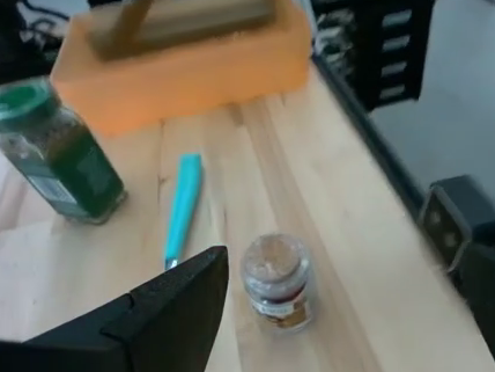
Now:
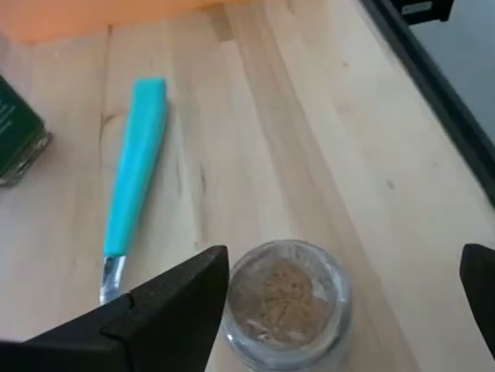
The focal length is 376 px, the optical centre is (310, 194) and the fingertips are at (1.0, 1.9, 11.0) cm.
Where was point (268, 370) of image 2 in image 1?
[262, 298]
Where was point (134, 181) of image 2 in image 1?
[182, 216]
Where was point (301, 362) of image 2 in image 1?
[277, 290]
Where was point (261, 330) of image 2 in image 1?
[259, 271]
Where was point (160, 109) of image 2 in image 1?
[197, 173]
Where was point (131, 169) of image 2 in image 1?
[179, 210]
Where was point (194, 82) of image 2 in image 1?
[219, 155]
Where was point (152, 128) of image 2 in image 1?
[192, 184]
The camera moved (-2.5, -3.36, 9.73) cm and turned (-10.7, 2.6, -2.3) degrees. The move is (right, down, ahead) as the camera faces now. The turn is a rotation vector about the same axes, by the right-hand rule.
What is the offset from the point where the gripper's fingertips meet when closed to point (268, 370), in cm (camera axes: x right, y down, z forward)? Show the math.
Match in image 1: (262, 298)
Lens distortion: small
Corrected for the turn = (262, 298) rotated by (10.7, -2.6, 2.3) degrees = (244, 224)
Disparity in y = 224 - 370 = -146 px
Pixels from centre = 224 - 194 = 30 px
Depth = (focal length * move down - pixels from centre * move ahead) / disparity = (376 * (-3.36) - 30 * 9.73) / (-146) = (-1263.36 - 291.9) / (-146) = -1555.26 / (-146) = 10.7 cm
Right of the camera = (x - centre x) * depth / focal length = (268 - 310) * 10.7 / 376 = -1.2 cm
Down from the camera = (y - centre y) * depth / focal length = (370 - 194) * 10.7 / 376 = 5.0 cm
Offset = (right, down, depth) - fingertips = (-1.2, 5.0, 10.7) - (1.0, 1.9, 11.0) = (-2.2, 3.1, -0.3) cm
If I closed now, would that point be between the fingertips? no
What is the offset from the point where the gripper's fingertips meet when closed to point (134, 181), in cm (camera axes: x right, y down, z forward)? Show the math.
Match in image 1: (182, 216)
Lens distortion: small
Corrected for the turn = (182, 216) rotated by (10.7, -2.6, 2.3) degrees = (162, 140)
Disparity in y = 140 - 181 = -41 px
Pixels from centre = 140 - 194 = -54 px
Depth = (focal length * move down - pixels from centre * move ahead) / disparity = (376 * (-3.36) - (-54) * 9.73) / (-41) = (-1263.36 - (-525.42)) / (-41) = -737.94 / (-41) = 18.0 cm
Right of the camera = (x - centre x) * depth / focal length = (134 - 310) * 18.0 / 376 = -8.4 cm
Down from the camera = (y - centre y) * depth / focal length = (181 - 194) * 18.0 / 376 = -0.6 cm
Offset = (right, down, depth) - fingertips = (-8.4, -0.6, 18.0) - (1.0, 1.9, 11.0) = (-9.4, -2.5, 7.0) cm
If I closed now, would that point be between the fingertips? no
